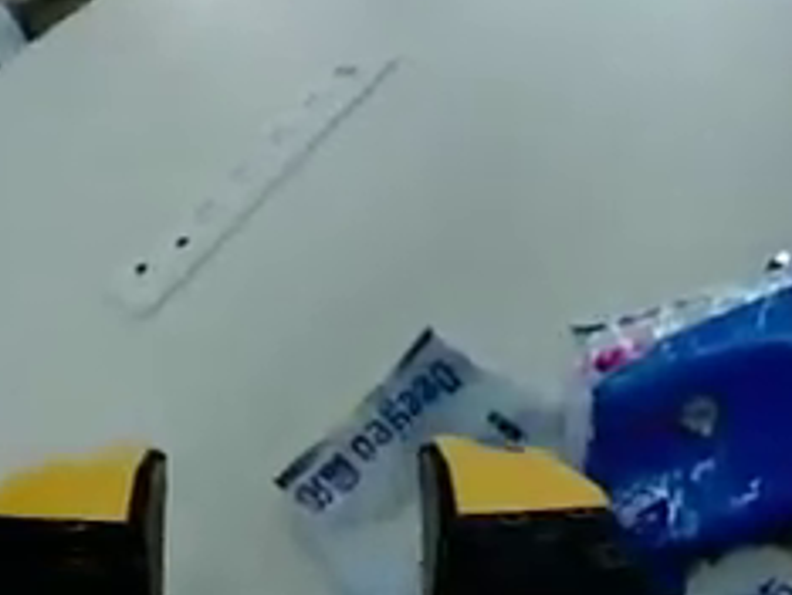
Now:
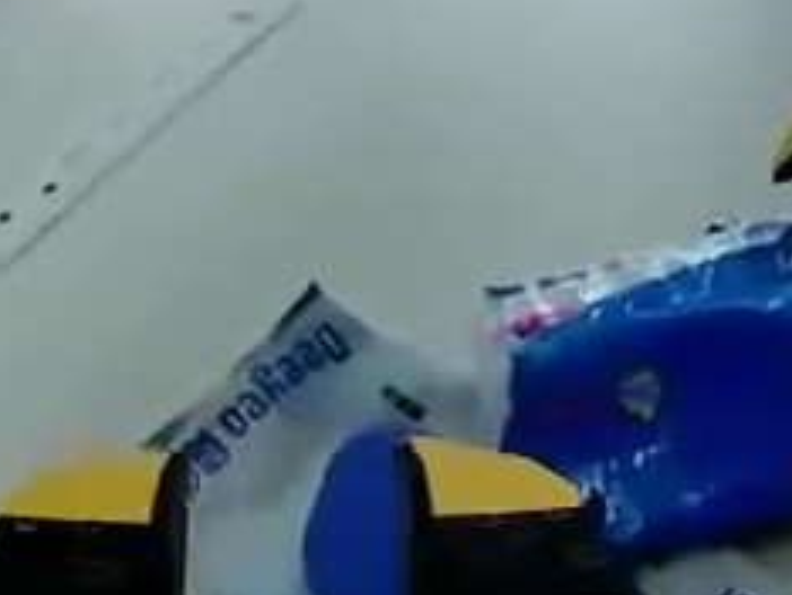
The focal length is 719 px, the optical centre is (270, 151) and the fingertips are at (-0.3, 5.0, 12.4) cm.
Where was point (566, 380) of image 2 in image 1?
[638, 406]
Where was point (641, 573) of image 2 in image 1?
[694, 568]
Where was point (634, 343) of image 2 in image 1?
[696, 373]
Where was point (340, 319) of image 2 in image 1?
[450, 356]
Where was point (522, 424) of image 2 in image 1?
[602, 445]
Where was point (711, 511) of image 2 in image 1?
[754, 514]
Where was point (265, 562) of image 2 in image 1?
[390, 564]
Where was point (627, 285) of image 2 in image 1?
[693, 321]
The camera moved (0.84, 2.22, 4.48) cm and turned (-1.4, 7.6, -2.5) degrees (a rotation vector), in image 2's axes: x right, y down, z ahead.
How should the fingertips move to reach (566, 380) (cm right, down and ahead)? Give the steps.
Same point in image 1: (638, 406)
Lens distortion: too large to triangulate
Depth by eye ≈ 18.7 cm
Right of the camera ≈ 8.5 cm
Down from the camera ≈ 6.6 cm
From the fingertips = (right, down, depth) - fingertips = (8.5, 6.6, 18.7) - (-0.3, 5.0, 12.4) = (8.8, 1.6, 6.3) cm
Between the fingers? no
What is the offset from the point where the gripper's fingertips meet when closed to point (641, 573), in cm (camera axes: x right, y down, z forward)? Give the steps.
Same point in image 1: (694, 568)
Lens distortion: too large to triangulate
Depth by eye ≈ 16.9 cm
Right of the camera ≈ 11.2 cm
Down from the camera ≈ 12.8 cm
From the fingertips = (right, down, depth) - fingertips = (11.2, 12.8, 16.9) - (-0.3, 5.0, 12.4) = (11.5, 7.8, 4.5) cm
Between the fingers? no
